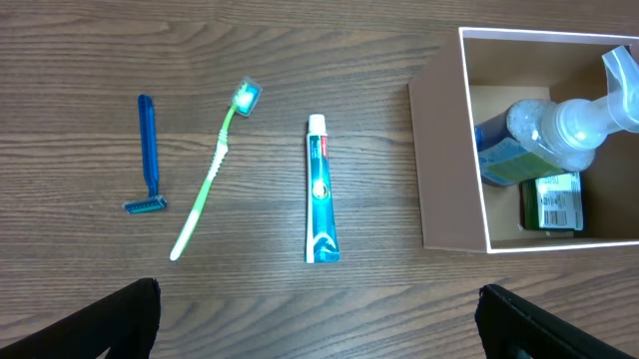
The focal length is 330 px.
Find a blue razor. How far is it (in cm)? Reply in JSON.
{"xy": [154, 203], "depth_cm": 29.0}
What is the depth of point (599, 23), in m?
0.425
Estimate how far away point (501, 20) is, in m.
0.402
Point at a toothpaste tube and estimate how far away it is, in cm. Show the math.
Location: (322, 248)
Edge pixels: (322, 115), (322, 261)
Size in pixels = 261 − 115 = 146 px
Actual size ≈ 14.3 cm
Depth = focal length × actual size / size in pixels = 330 × 14.3 / 146 = 32.3 cm
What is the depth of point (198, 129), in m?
0.321
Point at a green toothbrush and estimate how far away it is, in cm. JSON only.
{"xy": [245, 98], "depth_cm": 32.3}
